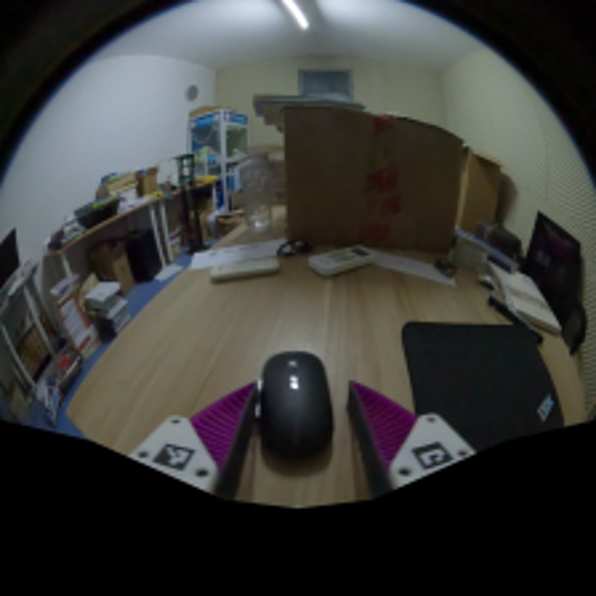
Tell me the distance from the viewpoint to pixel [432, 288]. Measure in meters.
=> 0.354 meters
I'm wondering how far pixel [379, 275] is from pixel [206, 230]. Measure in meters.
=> 2.730 meters
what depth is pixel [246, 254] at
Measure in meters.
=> 0.468 meters
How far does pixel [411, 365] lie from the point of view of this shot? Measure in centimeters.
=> 21.4 centimeters
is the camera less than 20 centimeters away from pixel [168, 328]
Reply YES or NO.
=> NO
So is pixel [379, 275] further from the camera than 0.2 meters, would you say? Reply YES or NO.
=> YES
